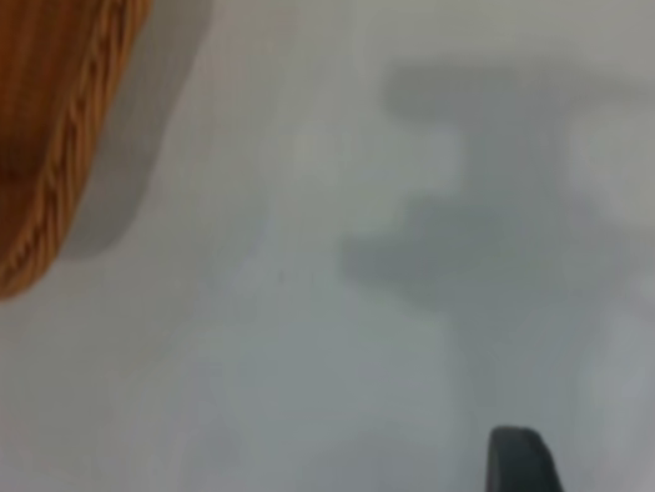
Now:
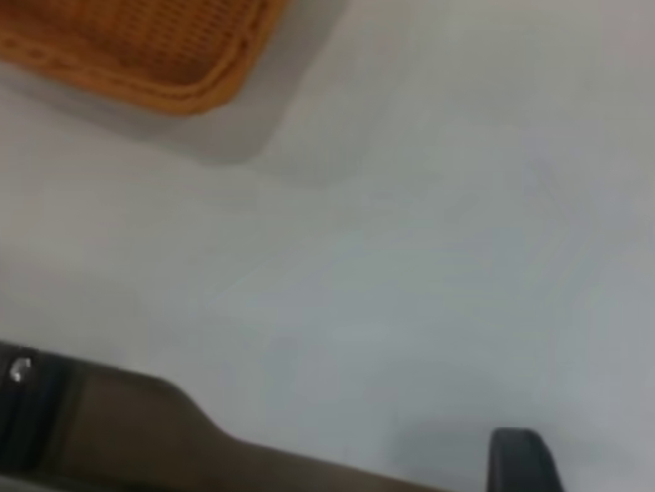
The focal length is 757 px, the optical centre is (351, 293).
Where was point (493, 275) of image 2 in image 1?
[424, 360]
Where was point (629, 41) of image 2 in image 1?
[583, 42]
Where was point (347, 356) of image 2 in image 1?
[264, 467]
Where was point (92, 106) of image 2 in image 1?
out of view
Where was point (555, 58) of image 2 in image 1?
[486, 76]
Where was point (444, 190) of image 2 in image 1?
[357, 265]
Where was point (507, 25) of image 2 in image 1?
[419, 35]
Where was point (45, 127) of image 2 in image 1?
out of view
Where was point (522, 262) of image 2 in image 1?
[457, 342]
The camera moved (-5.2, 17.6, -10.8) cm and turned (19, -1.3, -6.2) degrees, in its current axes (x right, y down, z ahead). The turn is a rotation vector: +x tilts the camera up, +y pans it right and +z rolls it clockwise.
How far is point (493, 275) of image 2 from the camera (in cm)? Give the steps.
Same point in image 1: (424, 360)
Lens distortion: small
With the camera's turn undone = (424, 360) rotated by (-19, 1.3, 6.2) degrees = (426, 641)
Shift in y = 641 - 275 = 366 px
Pixels from centre = 641 - 293 = 348 px
Depth = (focal length × move down - pixels from centre × move ahead) / shift = (757 × 17.6 - 348 × (-10.8)) / 366 = (13323.2 - (-3758.4)) / 366 = 17081.6 / 366 = 46.7 cm
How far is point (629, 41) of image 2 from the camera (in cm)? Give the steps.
Same point in image 1: (583, 42)
Lens distortion: small
With the camera's turn undone = (583, 42) rotated by (-19, 1.3, 6.2) degrees = (602, 326)
Shift in y = 326 - 41 = 285 px
Pixels from centre = 326 - 293 = 33 px
Depth = (focal length × move down - pixels from centre × move ahead) / shift = (757 × 17.6 - 33 × (-10.8)) / 285 = (13323.2 - (-356.4)) / 285 = 13679.6 / 285 = 48.0 cm
